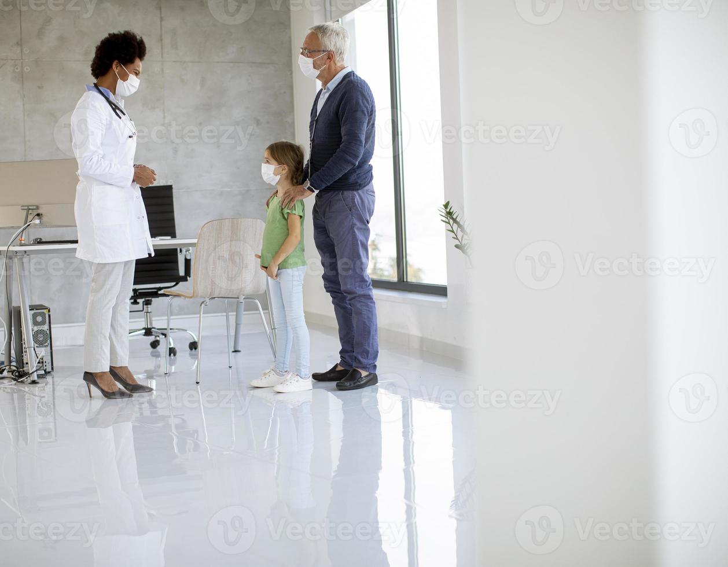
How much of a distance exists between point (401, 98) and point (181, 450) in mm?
3365

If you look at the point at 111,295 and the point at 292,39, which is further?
the point at 292,39

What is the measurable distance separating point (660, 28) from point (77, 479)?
6.50ft

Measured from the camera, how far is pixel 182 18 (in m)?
5.90

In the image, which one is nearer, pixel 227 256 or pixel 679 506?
pixel 679 506

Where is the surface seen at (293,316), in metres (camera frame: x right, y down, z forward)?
(-0.30, 0.14, 3.03)

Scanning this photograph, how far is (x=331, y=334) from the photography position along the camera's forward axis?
17.3ft

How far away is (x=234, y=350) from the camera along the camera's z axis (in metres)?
4.51

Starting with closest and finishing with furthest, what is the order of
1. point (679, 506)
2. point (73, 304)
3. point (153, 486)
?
point (679, 506)
point (153, 486)
point (73, 304)

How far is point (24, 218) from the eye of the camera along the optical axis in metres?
3.74

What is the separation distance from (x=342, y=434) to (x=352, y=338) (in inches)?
35.6

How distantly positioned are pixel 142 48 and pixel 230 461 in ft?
6.09

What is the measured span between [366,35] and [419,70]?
834mm

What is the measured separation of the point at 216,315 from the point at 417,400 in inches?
139

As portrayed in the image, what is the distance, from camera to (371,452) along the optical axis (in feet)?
7.04

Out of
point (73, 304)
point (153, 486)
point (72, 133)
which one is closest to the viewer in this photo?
point (153, 486)

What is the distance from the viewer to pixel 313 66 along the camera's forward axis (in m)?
3.03

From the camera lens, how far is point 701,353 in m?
0.39

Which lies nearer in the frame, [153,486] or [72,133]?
[153,486]

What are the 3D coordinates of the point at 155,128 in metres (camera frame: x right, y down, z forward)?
(-1.71, -1.27, 5.85)

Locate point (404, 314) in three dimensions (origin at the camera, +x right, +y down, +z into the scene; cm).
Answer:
(26, 20, 457)

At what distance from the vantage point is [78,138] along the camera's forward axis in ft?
9.32

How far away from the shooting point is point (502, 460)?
430 millimetres
